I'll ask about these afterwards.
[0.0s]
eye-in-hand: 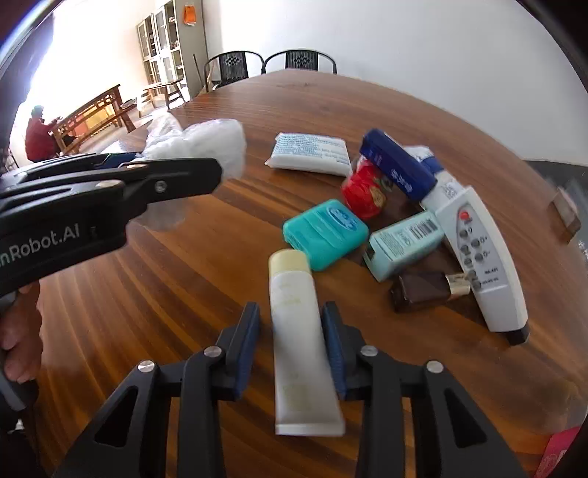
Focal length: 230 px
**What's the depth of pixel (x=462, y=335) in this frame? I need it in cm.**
10.9

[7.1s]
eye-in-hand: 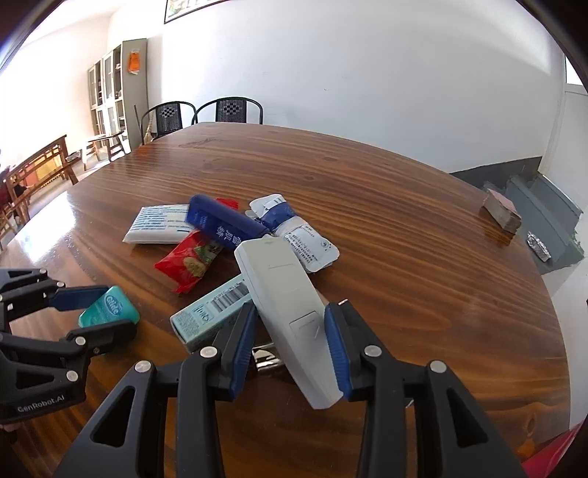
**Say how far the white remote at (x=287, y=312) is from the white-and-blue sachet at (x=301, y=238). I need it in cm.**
8.5

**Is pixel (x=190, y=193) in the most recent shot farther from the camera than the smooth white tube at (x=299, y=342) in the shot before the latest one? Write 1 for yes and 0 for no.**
1

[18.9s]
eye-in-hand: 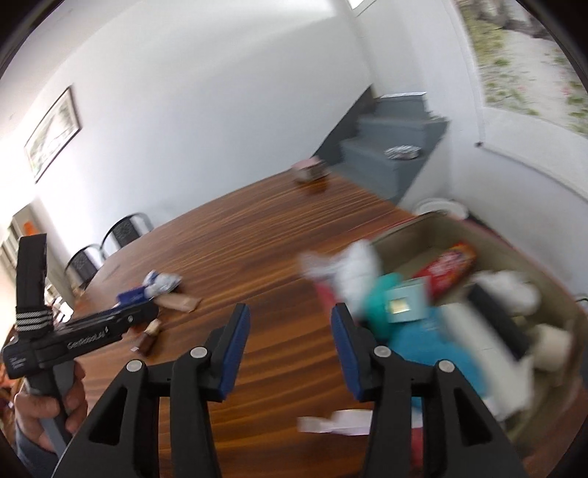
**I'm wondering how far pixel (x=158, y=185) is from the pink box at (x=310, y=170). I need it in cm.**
176.7

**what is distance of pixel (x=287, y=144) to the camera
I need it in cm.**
177.8

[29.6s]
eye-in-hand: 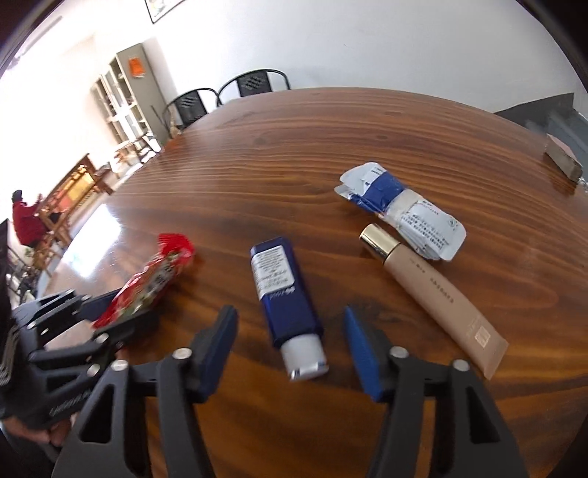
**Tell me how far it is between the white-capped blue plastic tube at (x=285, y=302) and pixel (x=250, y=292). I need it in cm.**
4.2

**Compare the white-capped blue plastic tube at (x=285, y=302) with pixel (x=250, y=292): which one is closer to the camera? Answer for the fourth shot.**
white-capped blue plastic tube at (x=285, y=302)

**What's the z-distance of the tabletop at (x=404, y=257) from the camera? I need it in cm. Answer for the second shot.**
21.7

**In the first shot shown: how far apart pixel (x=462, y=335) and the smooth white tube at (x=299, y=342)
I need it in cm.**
11.2

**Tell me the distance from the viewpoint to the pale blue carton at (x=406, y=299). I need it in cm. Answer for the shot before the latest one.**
13.7

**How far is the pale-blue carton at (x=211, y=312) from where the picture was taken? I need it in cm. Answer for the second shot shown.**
12.9

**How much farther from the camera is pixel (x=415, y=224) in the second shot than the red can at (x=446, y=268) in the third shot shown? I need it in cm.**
7.9

